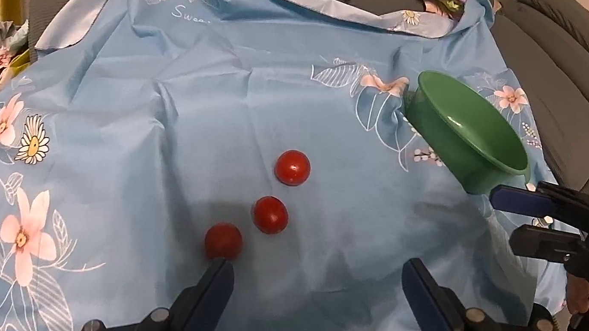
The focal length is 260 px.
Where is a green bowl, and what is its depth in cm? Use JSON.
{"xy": [479, 132], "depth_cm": 40.0}
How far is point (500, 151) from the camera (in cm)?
36.8
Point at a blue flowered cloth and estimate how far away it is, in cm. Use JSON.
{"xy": [143, 134], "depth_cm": 18.7}
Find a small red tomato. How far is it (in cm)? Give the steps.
Location: (293, 167)
Edge pixels: (280, 181), (305, 155)
Span in the image = sqrt((305 - 280)**2 + (181 - 155)**2) = 36 px
Actual span ~ 3.2 cm
Depth = focal length * actual span / span in the image = 260 * 3.2 / 36 = 23.1 cm
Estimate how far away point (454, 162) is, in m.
0.282
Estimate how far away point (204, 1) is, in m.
0.379
